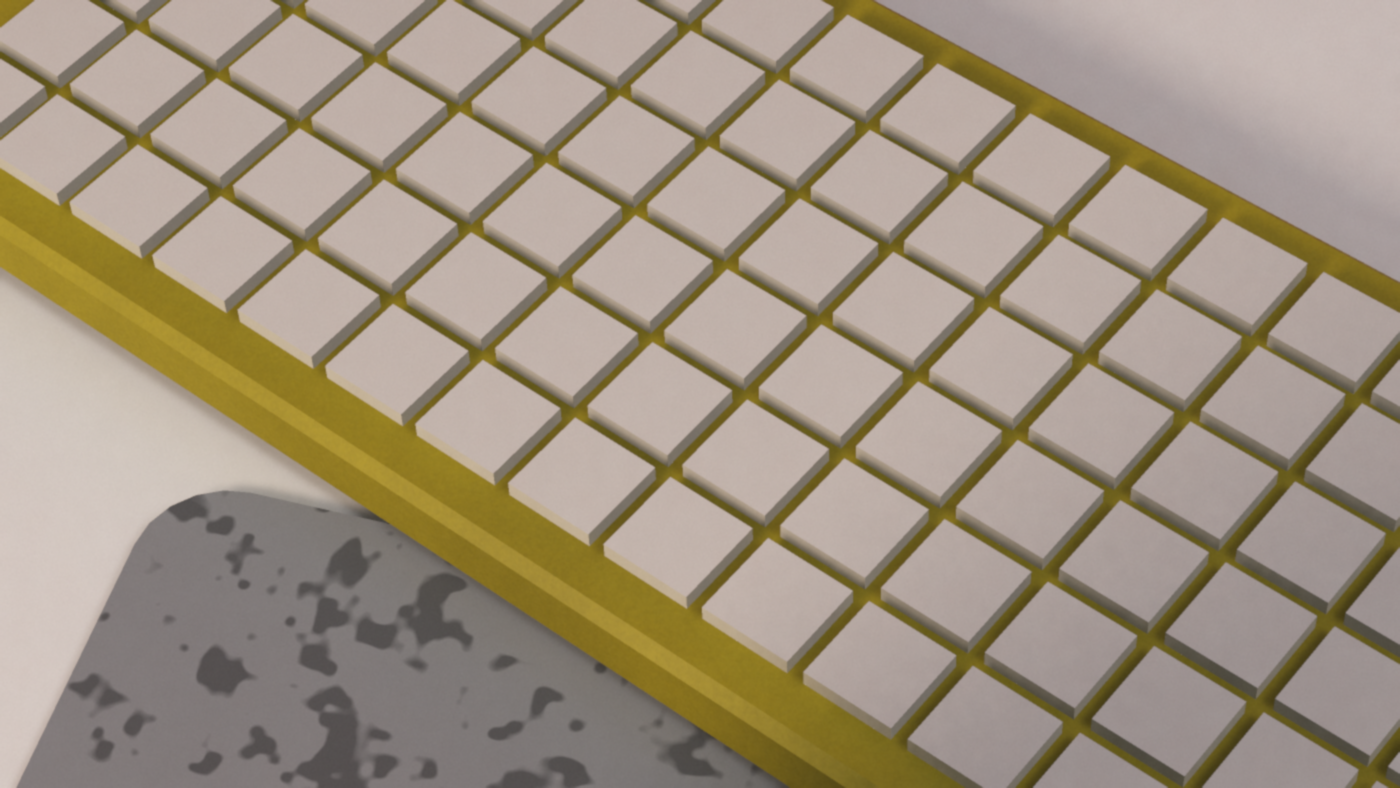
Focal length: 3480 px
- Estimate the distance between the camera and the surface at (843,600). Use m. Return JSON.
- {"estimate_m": 0.517}
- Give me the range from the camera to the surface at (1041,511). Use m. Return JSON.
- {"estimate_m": 0.526}
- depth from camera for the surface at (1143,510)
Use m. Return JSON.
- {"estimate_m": 0.529}
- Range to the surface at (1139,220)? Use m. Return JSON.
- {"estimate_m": 0.562}
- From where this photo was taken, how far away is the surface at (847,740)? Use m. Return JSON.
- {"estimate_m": 0.505}
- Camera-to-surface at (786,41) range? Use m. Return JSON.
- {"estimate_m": 0.589}
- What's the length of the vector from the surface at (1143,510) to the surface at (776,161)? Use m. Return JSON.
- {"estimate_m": 0.089}
